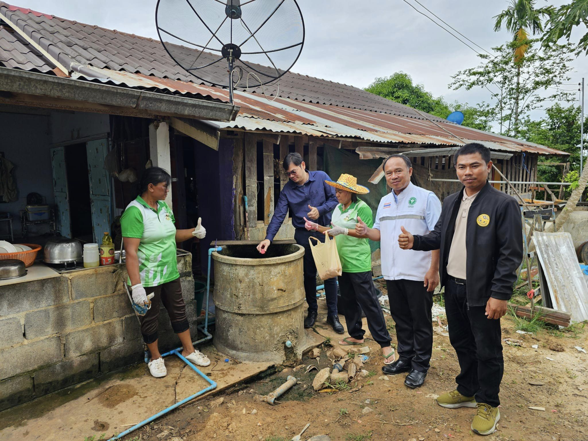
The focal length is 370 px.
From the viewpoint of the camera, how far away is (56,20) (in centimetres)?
699

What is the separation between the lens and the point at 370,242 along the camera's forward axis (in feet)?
23.6

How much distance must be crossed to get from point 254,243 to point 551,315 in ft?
14.0

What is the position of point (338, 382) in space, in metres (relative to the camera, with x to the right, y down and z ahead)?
(0.43, 1.58, 3.57)

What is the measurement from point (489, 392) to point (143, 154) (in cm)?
504

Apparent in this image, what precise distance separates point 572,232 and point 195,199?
31.5ft

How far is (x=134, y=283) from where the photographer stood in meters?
3.24

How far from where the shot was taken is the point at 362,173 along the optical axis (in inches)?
283

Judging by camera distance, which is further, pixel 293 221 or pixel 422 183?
pixel 422 183

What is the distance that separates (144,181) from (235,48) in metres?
2.11

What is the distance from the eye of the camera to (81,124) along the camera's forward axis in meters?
7.06

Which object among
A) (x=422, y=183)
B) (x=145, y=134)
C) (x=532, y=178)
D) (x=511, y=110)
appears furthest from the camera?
(x=511, y=110)

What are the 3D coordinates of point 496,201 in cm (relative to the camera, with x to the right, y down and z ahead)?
(140, -13, 254)

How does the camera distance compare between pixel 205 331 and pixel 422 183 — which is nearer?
pixel 205 331

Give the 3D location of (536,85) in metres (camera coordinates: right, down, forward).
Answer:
(13.53, -7.50, 20.42)

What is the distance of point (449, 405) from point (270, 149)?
13.8 feet

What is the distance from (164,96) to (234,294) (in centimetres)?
205

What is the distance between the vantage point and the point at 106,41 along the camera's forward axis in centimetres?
707

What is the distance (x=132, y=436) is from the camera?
2.79 m

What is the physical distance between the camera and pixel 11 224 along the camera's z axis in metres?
8.11

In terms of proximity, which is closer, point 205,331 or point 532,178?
point 205,331

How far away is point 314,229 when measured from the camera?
156 inches

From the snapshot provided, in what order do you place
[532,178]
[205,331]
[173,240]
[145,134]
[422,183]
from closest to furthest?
[173,240], [205,331], [145,134], [422,183], [532,178]
